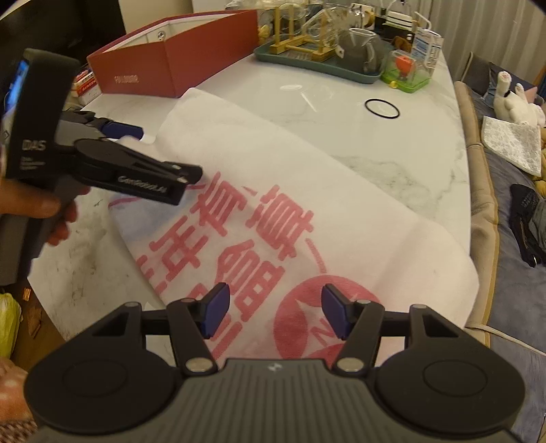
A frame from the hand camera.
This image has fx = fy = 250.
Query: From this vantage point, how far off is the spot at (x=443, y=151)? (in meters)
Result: 0.264 meters.
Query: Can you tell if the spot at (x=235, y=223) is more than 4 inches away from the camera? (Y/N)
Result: Y.
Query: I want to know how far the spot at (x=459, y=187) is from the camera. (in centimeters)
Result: 23.2 centimeters.
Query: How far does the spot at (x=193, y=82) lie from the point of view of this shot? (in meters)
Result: 0.340 meters.
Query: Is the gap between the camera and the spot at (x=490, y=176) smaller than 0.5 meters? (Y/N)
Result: N.
